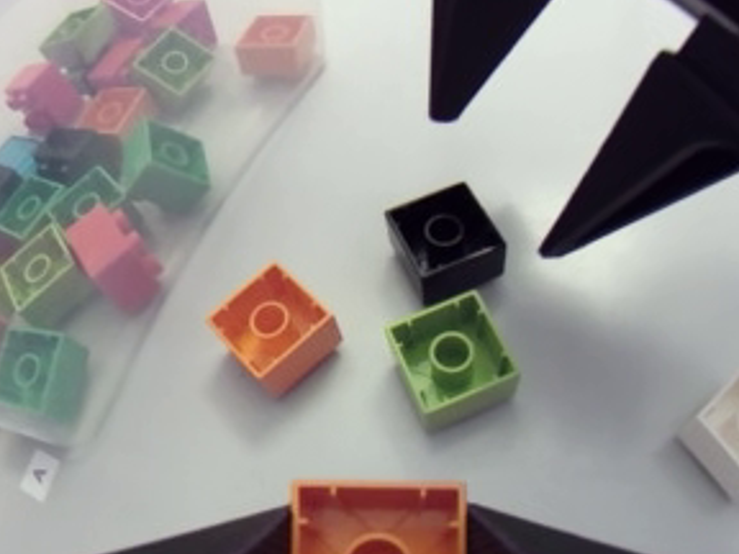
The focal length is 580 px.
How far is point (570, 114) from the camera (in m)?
0.24
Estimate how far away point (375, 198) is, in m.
0.23
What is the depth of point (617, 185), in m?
0.13
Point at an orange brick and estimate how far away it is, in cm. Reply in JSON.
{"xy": [381, 545], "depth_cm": 9.9}
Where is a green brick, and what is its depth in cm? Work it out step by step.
Position in the image: (460, 370)
Endpoints: (432, 309), (477, 412)
Span in the image = sqrt((477 - 432)**2 + (412 - 309)**2) = 112 px
Real span ~ 3.5 cm
Distance = focal length * real span / span in the image = 580 * 3.5 / 112 = 18.1 cm
